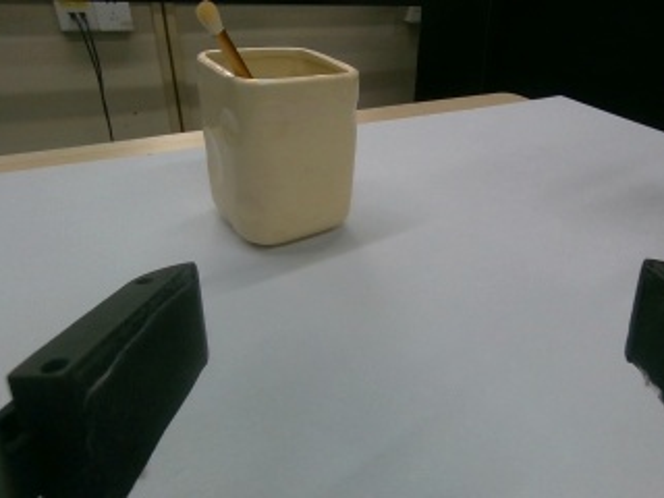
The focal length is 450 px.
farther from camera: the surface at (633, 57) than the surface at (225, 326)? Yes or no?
Yes
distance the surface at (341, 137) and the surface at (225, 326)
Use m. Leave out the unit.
0.133
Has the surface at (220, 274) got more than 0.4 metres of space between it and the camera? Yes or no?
No
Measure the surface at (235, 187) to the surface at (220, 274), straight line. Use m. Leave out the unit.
0.054
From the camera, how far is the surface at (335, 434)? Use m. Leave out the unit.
0.195
